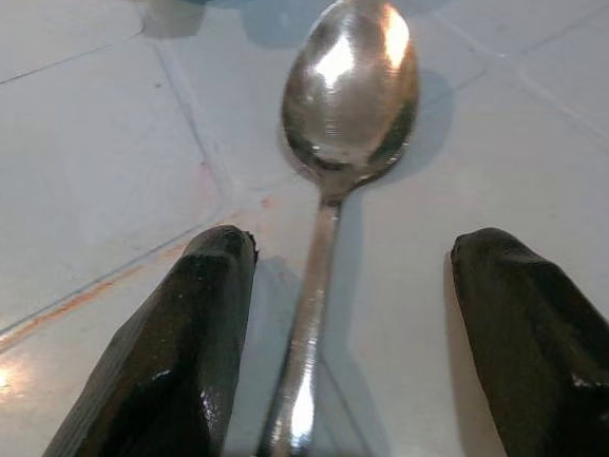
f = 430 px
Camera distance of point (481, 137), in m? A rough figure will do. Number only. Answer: 0.13
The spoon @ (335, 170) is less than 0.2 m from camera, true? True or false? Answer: True.
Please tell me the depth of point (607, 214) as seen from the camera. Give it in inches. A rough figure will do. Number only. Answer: 4
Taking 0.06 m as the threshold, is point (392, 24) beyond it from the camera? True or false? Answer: True.
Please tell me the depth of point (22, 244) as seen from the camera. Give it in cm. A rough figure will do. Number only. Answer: 11
